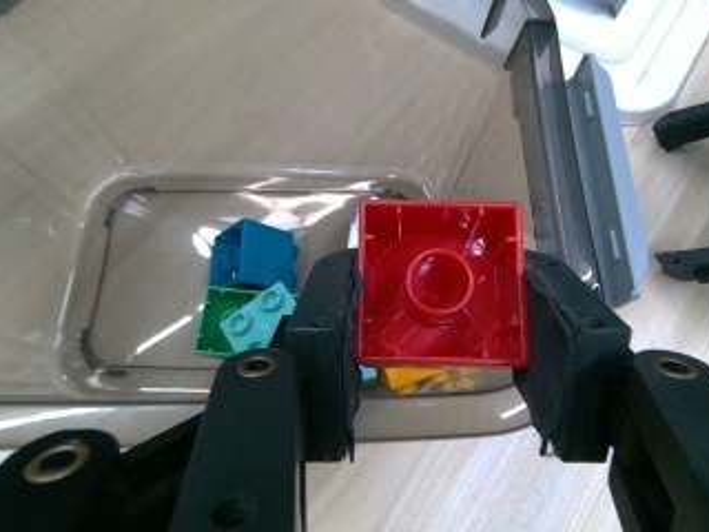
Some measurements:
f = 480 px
In a horizontally mirrored copy of this shot, the red block at pixel (442, 256) sits on which side of the blue block at pixel (255, 249), right or left?

Left

If you edit the photo so the red block at pixel (442, 256) and the blue block at pixel (255, 249) trade places, would the red block at pixel (442, 256) then be on the right or left of the blue block at pixel (255, 249)?

Left

If a depth image from this camera shows near things brighter, would the blue block at pixel (255, 249) appear brighter than the red block at pixel (442, 256)?

No

